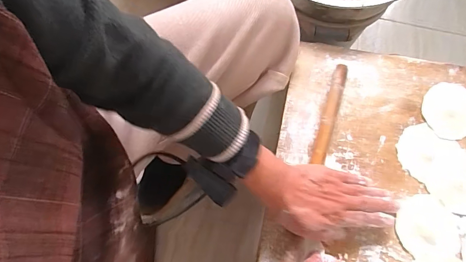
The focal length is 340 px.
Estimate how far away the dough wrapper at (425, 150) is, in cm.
48.6
